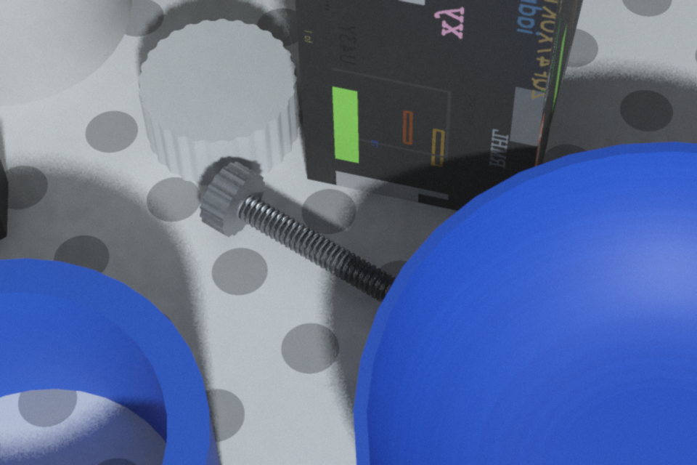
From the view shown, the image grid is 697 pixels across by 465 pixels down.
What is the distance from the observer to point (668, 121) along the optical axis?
0.45 meters

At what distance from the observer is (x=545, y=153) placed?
44.7cm

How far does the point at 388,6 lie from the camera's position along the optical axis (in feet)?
1.23

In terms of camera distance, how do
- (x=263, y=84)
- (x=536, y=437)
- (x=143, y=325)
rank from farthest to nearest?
1. (x=263, y=84)
2. (x=536, y=437)
3. (x=143, y=325)

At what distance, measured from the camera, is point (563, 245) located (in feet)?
1.32

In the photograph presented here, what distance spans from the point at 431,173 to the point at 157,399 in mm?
101

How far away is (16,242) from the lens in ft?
1.42

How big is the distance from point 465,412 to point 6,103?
0.17 m

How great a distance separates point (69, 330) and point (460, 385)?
9.7 cm

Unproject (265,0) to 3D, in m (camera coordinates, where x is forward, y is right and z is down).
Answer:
(0.482, -0.025, -0.071)

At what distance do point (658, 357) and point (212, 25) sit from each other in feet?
0.51

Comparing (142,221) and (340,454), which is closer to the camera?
(340,454)

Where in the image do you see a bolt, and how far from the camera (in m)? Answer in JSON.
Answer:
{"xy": [247, 207], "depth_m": 0.424}

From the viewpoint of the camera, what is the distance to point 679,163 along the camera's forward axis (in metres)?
0.39

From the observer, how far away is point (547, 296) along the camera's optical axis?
0.40 metres

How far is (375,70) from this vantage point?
395 millimetres

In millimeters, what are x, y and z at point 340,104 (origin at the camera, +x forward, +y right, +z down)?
(410, -2, -33)
